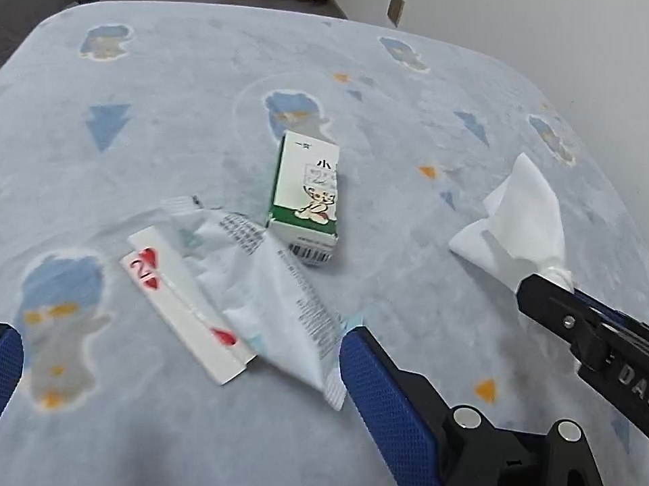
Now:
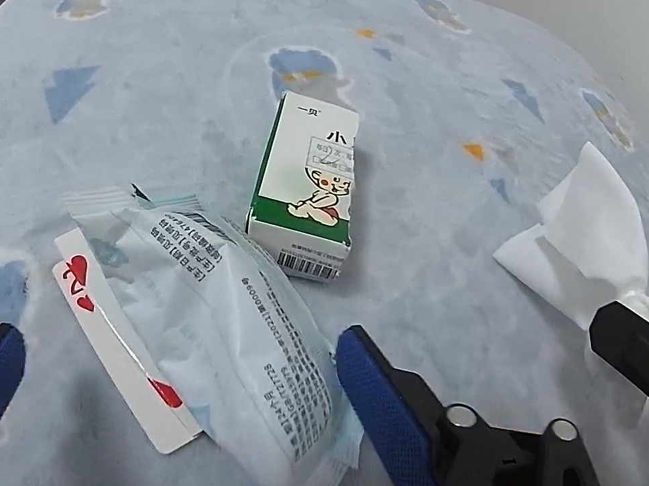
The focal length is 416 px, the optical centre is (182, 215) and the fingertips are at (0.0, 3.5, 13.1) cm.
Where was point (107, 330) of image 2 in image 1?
[173, 299]
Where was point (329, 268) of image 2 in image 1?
[323, 253]
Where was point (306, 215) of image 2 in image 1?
[307, 217]
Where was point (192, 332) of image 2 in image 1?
[246, 288]
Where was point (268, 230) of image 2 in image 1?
[282, 227]
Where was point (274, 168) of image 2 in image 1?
[283, 186]
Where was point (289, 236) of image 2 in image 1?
[296, 231]
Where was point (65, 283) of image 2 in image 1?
[133, 270]
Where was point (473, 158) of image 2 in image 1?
[427, 177]
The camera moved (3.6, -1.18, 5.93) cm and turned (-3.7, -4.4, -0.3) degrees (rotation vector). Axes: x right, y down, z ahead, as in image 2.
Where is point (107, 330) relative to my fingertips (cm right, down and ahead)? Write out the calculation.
Same point in image 1: (173, 299)
Lens distortion: small
With the camera's turn undone = (173, 299) rotated by (3.7, 4.4, 0.3) degrees = (205, 271)
Shift in x = 205 - 107 = 98 px
Pixels from centre = 205 - 182 = 23 px
Depth = (focal length * move right - pixels from centre * move ahead) / shift = (416 * 3.6 - 23 * 5.93) / 98 = (1497.6 - 136.39) / 98 = 1361.21 / 98 = 13.9 cm
Right of the camera ≈ -2.6 cm
Down from the camera ≈ 4.0 cm
Offset = (right, down, depth) - fingertips = (-2.6, 4.0, 13.9) - (0.0, 3.5, 13.1) = (-2.6, 0.5, 0.8) cm
Would the fingertips close on that exact spot? maybe
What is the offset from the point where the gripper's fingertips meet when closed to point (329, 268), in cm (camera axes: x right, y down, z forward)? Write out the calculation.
Same point in image 1: (323, 253)
Lens distortion: small
With the camera's turn undone = (323, 253) rotated by (3.7, 4.4, 0.3) degrees = (359, 228)
Shift in y = 228 - 268 = -40 px
Pixels from centre = 228 - 215 = 13 px
Depth = (focal length * move down - pixels from centre * move ahead) / shift = (416 * (-1.18) - 13 * 5.93) / (-40) = (-490.88 - 77.09) / (-40) = -567.97 / (-40) = 14.2 cm
Right of the camera ≈ 5.3 cm
Down from the camera ≈ 1.9 cm
Offset = (right, down, depth) - fingertips = (5.3, 1.9, 14.2) - (0.0, 3.5, 13.1) = (5.3, -1.6, 1.1) cm
Would the fingertips close on that exact spot? no
